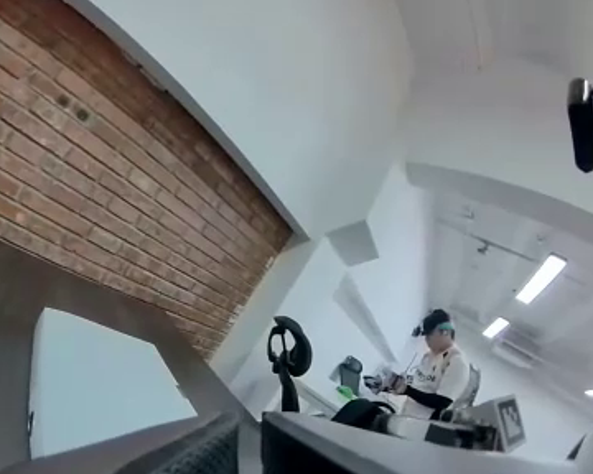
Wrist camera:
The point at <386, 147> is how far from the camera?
Roughly 144.1 cm from the viewpoint.
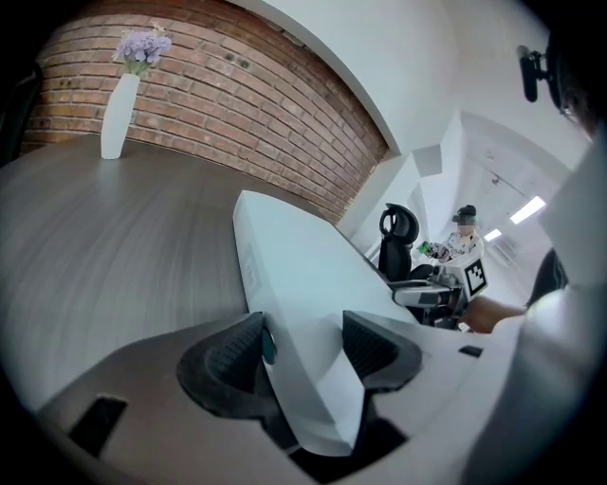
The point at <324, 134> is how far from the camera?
Roughly 68.5 cm from the viewpoint.
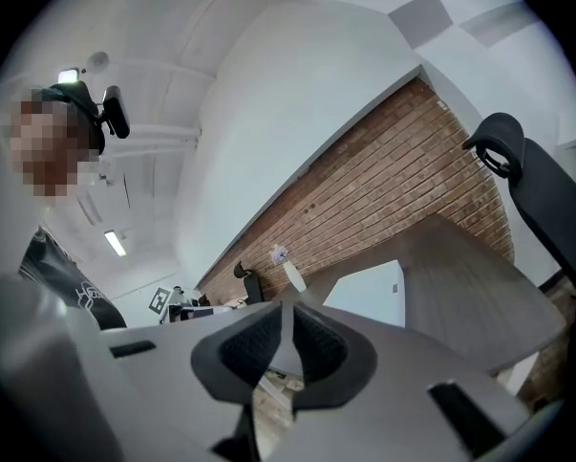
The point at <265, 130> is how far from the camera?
Roughly 93.5 cm from the viewpoint.
